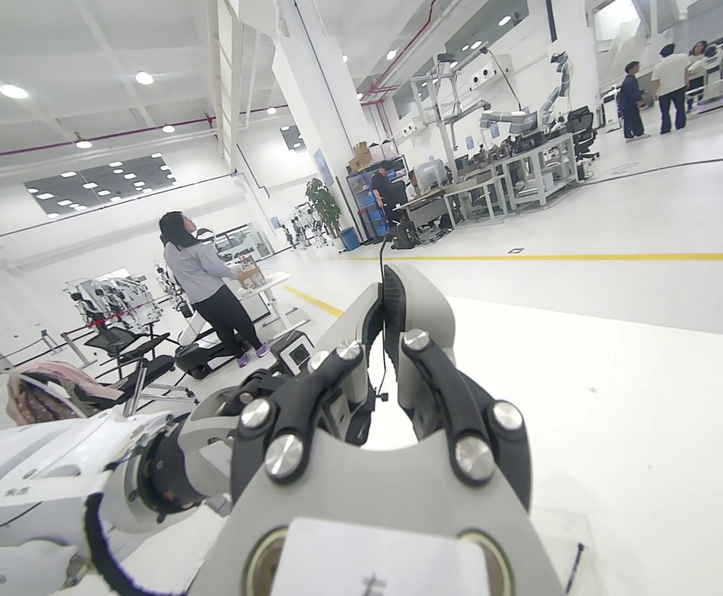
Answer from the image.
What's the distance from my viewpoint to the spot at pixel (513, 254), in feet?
8.6 ft
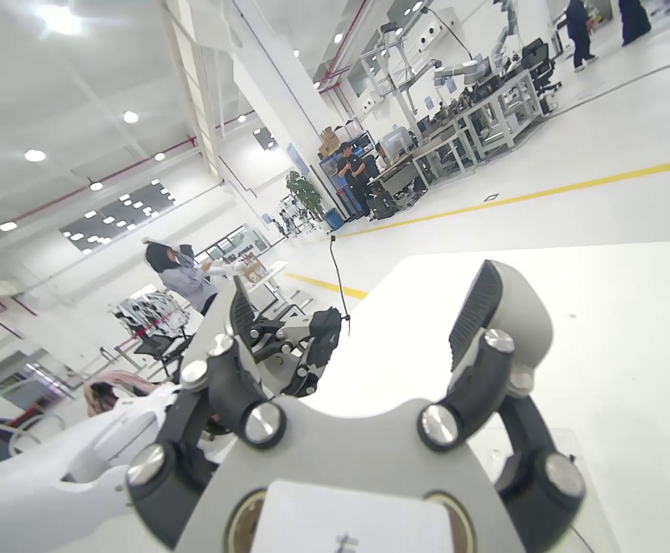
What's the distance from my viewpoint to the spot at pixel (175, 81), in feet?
15.0 ft
